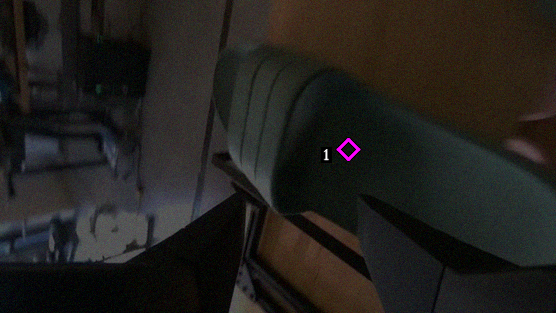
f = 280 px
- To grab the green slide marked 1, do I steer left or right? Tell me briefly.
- right
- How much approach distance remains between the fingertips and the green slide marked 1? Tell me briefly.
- 0.080 m forward.
